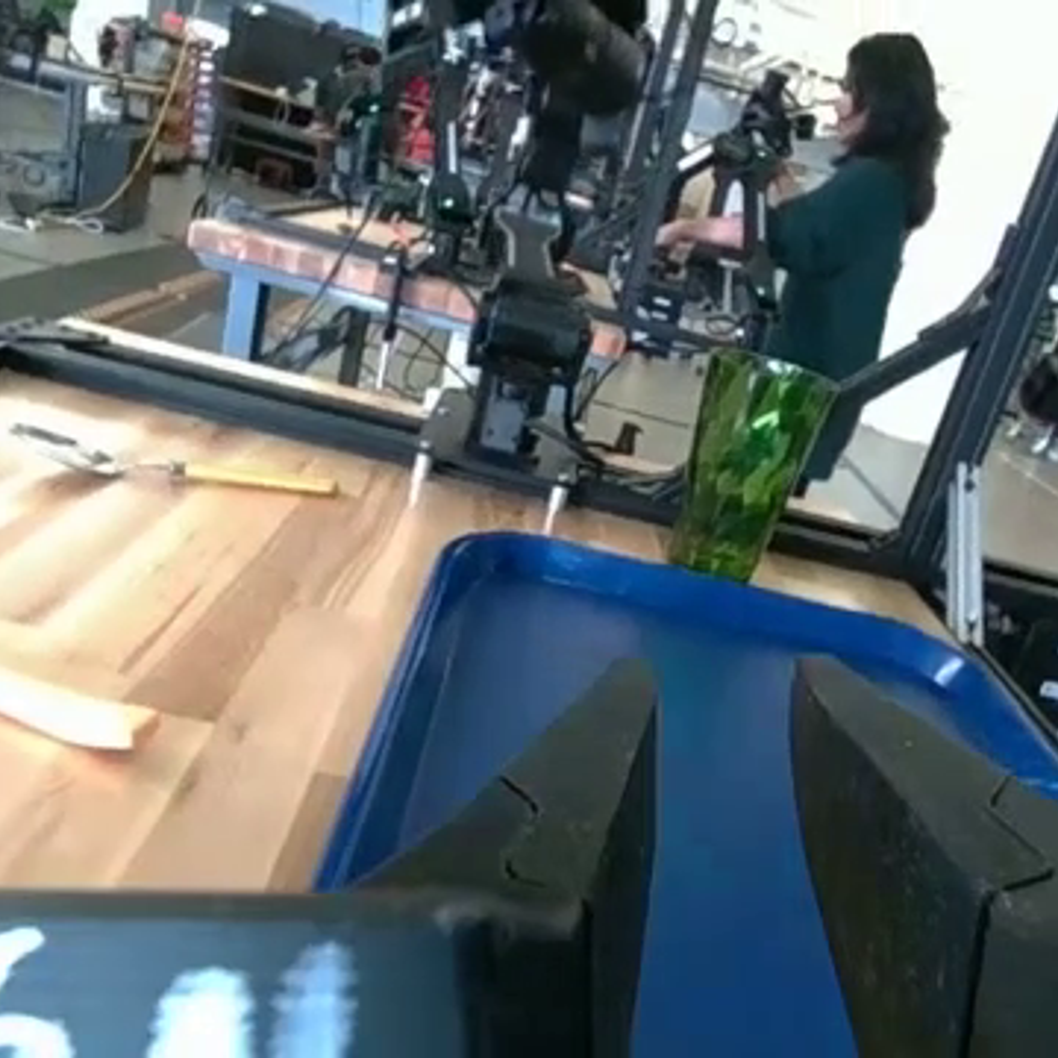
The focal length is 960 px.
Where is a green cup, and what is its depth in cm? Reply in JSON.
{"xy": [768, 398], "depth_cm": 65.7}
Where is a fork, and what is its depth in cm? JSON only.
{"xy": [74, 718], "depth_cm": 35.8}
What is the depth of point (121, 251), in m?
4.836
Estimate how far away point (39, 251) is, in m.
4.400
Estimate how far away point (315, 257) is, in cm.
167.2
